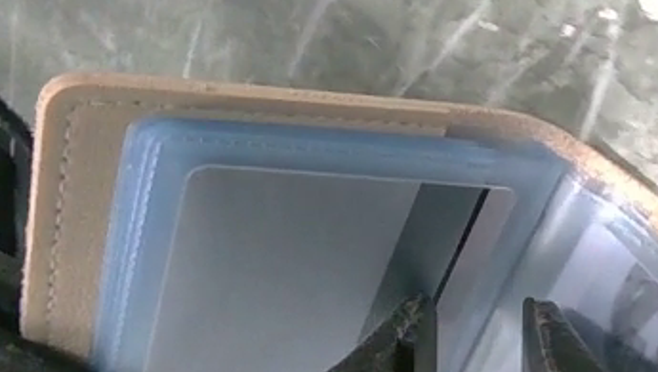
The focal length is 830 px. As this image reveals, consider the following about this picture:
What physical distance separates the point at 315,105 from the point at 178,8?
0.120m

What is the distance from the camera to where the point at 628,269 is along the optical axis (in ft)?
0.440

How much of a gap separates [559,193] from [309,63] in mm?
73

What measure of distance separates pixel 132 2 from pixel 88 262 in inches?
5.38

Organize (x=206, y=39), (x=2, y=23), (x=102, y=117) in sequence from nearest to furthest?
(x=102, y=117), (x=206, y=39), (x=2, y=23)

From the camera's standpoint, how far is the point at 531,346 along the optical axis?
124mm

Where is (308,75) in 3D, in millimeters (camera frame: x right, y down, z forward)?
(-4, -25, 195)

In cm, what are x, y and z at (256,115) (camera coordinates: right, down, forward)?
(-0.9, -1.0, 12.2)

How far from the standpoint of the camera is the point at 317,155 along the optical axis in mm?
124

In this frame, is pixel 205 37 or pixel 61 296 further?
pixel 205 37

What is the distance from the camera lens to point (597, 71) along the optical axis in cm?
13.4

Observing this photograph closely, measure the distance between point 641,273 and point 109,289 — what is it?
84 mm

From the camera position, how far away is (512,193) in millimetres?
142

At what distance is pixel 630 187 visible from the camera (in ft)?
0.433

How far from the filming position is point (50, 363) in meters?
0.141

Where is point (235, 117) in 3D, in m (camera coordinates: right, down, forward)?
(-0.012, -0.009, 0.121)

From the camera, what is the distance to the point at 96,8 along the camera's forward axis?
0.267 meters

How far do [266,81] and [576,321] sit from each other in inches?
3.92

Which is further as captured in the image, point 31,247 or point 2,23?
point 2,23

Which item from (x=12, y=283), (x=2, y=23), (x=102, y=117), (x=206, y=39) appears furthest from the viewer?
(x=2, y=23)

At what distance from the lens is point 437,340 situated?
163mm

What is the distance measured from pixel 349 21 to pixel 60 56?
14.2cm

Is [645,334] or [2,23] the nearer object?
[645,334]
